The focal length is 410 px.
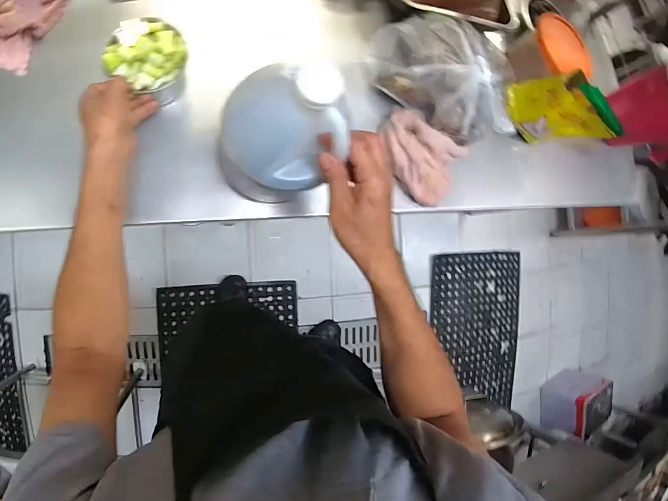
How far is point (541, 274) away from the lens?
171.8 centimetres

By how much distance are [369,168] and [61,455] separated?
0.367 meters

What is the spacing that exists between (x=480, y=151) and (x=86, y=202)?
615mm

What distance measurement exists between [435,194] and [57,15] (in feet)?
2.285

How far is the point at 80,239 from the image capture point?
1.200ft

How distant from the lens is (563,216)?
1802 mm

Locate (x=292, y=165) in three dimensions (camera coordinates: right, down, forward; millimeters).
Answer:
(-43, -90, 420)

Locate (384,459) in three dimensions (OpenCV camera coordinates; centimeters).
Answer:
(4.8, 15.7, 27.8)

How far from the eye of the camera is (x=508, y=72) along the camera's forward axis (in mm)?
639

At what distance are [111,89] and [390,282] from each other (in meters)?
0.395

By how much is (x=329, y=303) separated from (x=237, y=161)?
1092 millimetres

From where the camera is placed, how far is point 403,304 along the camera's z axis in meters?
0.427

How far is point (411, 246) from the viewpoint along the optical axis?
5.051 feet

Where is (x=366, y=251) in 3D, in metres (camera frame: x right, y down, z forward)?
(0.033, 0.001, 0.409)

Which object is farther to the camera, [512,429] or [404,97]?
[512,429]

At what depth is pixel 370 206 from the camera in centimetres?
39.7

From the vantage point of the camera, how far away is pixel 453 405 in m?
0.447

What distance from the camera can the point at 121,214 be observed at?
0.413 m

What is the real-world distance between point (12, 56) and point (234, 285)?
0.967m
